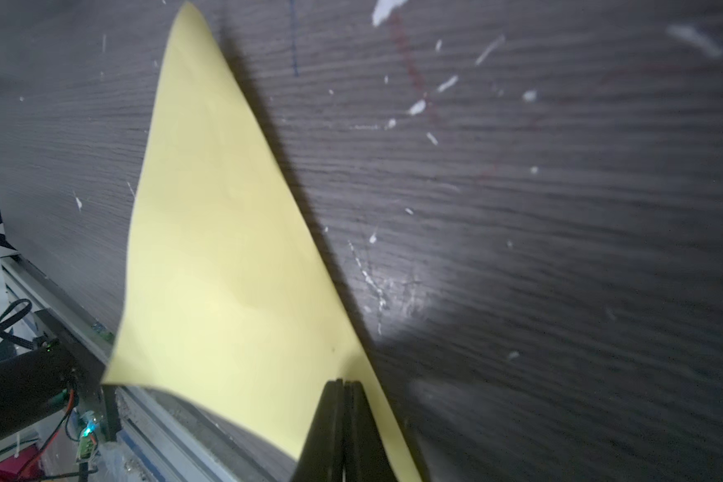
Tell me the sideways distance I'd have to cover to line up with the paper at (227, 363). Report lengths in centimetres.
left 5.8 cm
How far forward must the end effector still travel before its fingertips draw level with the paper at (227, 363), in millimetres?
28 mm
